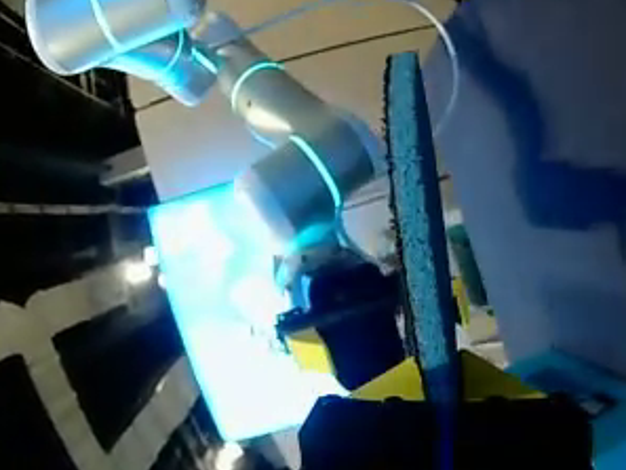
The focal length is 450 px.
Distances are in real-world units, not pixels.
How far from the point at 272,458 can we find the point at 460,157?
26.365 ft

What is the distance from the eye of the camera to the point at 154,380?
254.01 inches

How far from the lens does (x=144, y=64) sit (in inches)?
21.73

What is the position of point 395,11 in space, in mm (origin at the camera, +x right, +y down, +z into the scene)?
(382, -1170, 2109)

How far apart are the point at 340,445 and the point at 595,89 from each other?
46.4 cm

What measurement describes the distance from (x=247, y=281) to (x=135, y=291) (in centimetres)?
550.8

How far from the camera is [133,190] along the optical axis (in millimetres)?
6714

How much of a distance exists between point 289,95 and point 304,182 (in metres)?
0.143

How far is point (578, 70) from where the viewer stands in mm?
401

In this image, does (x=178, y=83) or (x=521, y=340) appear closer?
(x=178, y=83)

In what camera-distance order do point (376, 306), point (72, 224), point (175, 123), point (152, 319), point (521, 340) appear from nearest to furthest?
point (376, 306) < point (521, 340) < point (175, 123) < point (72, 224) < point (152, 319)

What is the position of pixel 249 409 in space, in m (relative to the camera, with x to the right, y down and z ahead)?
(-0.299, 0.719, 1.758)

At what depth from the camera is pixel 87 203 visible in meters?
6.064

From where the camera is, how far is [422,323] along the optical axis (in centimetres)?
8.3

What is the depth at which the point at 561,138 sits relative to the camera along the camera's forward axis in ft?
1.591

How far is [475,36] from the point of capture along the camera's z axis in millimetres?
633

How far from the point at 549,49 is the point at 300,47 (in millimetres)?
1844

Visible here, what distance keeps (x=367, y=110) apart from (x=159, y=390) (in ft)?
19.605

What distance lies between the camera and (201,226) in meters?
1.841

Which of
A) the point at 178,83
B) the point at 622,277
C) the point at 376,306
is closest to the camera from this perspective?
the point at 376,306

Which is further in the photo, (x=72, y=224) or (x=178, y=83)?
(x=72, y=224)

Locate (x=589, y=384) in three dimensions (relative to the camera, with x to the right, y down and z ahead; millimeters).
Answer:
(377, 232, 529)

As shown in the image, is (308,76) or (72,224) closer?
(308,76)
